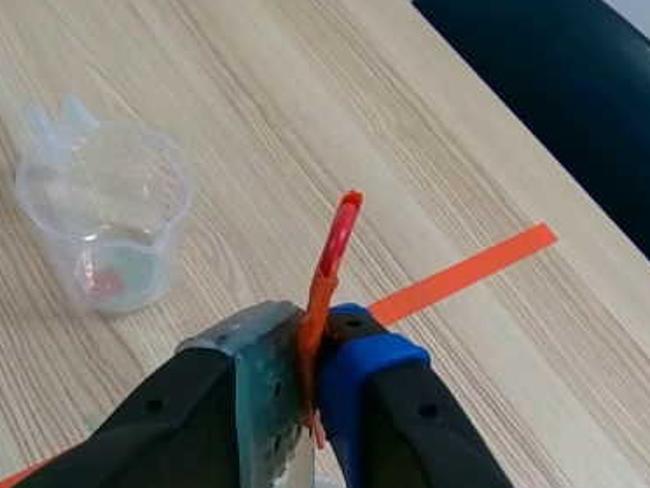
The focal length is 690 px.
Question: Want the cup closer to the image centre? Push it from which side, left or right?
1: right 2: left
Answer: 2

Question: When adding a border on one side to centre the cup, which side is left without a border, left or right?
1: right 2: left
Answer: 1

